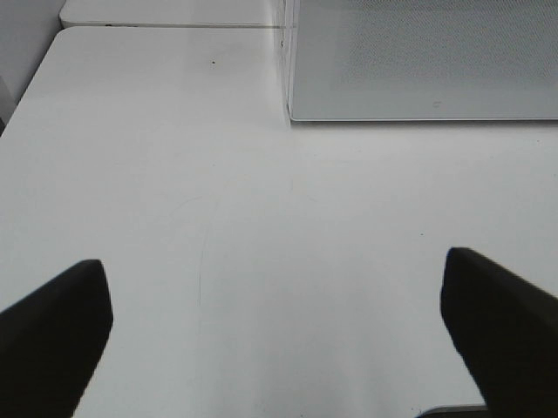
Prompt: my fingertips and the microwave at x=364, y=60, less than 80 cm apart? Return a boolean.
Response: true

